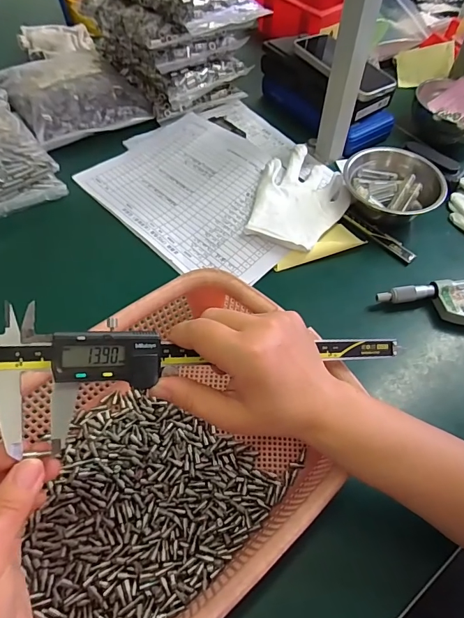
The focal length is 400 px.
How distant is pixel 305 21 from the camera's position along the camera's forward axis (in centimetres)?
74.5

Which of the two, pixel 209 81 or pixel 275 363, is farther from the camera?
pixel 209 81

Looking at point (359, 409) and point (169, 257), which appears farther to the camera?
point (169, 257)

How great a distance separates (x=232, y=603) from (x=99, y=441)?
0.572 ft

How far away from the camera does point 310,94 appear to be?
2.030 ft

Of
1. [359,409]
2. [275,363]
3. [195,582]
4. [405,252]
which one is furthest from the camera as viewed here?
[405,252]

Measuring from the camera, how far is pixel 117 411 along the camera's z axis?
14.47 inches

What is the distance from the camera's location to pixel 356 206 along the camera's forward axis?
535mm

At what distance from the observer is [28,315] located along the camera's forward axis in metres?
0.231

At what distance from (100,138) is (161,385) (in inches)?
19.88

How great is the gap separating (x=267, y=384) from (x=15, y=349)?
137mm

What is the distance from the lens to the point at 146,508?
315 mm

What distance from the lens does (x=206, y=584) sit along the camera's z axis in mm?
280

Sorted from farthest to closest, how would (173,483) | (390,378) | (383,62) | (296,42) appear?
(383,62) → (296,42) → (390,378) → (173,483)

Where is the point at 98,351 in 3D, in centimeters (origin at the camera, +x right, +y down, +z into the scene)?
(-7.5, 2.5, 23.3)

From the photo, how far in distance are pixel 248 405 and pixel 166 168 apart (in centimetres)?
44.8

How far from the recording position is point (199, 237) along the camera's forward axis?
50.8cm

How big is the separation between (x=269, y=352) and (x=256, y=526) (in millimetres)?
169

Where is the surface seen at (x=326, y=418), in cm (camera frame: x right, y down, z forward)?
(6.0, 7.0, 24.3)

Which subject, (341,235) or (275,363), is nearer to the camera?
(275,363)

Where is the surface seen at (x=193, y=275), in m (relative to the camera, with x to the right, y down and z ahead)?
(-0.033, -0.028, 0.363)

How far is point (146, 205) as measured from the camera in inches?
21.57

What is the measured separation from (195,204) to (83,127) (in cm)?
21.8
